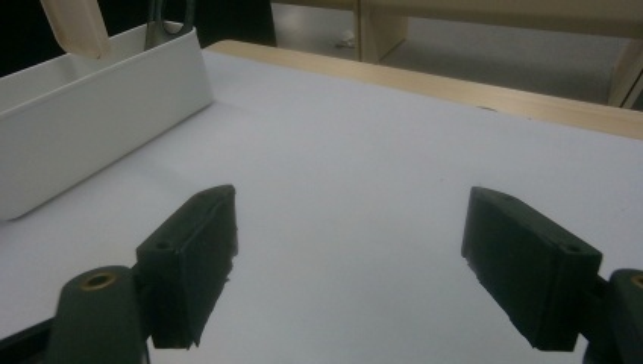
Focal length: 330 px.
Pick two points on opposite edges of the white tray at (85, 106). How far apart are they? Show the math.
Physical span ≈ 13.3 cm
Edges: (58, 58), (116, 158)
Span in pixels = sqrt((116 - 58)^2 + (158 - 58)^2) = 116 px
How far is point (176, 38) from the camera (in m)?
0.398
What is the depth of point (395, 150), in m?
0.332
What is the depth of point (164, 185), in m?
0.328
